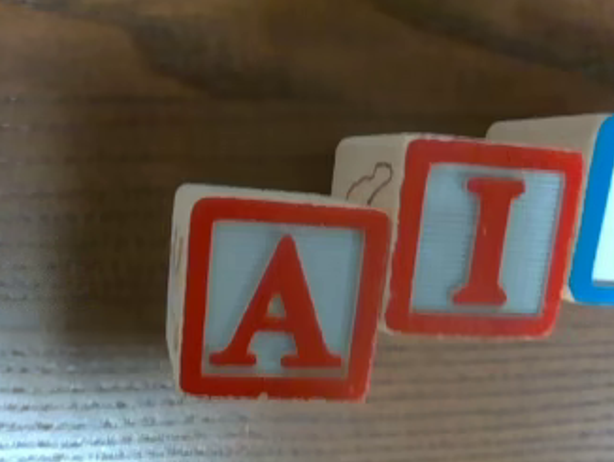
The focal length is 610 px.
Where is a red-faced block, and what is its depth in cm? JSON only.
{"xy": [477, 197], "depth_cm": 8.9}
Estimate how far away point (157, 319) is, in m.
0.12
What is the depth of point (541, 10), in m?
0.12
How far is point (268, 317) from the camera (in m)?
0.09
